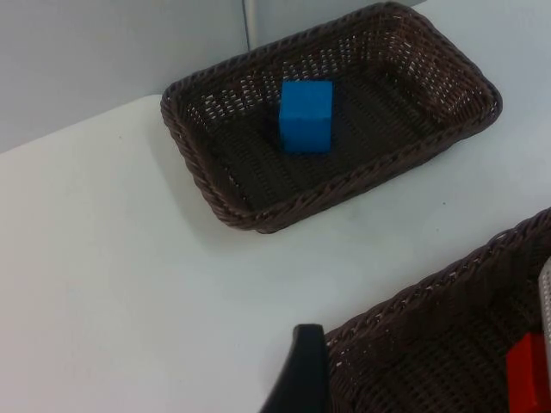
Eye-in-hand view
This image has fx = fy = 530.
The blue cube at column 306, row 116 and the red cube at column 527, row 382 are 0.283 m apart.
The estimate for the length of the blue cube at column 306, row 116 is 0.070 m.
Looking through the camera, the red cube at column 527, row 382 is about 0.362 m away.
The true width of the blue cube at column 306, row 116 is 0.049 m.
